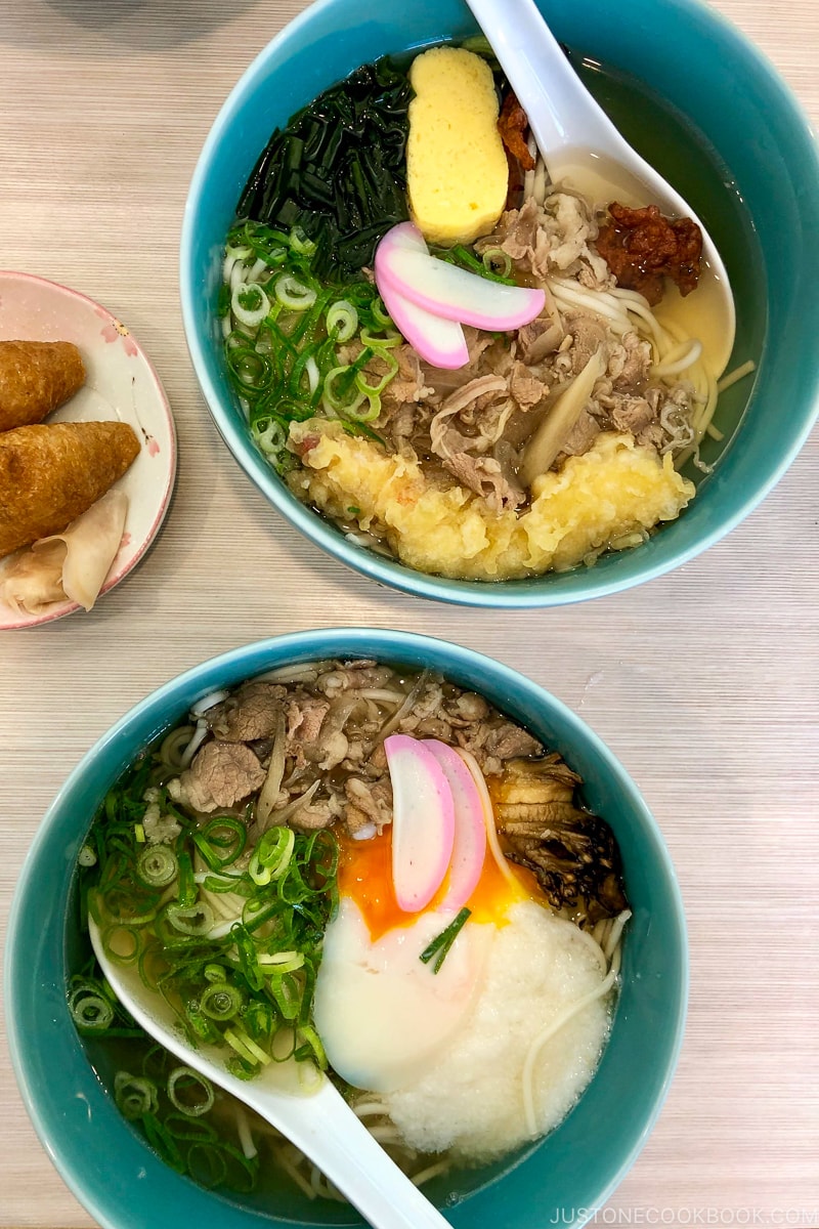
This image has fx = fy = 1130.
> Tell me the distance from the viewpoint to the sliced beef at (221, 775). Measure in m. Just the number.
0.339
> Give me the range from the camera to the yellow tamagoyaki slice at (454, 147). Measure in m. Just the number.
0.351
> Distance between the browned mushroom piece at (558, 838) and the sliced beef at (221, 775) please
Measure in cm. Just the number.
10.4
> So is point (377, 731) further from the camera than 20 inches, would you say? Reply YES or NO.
NO
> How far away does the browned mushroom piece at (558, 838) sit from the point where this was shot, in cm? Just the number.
34.7
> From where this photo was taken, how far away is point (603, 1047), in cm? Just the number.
34.7
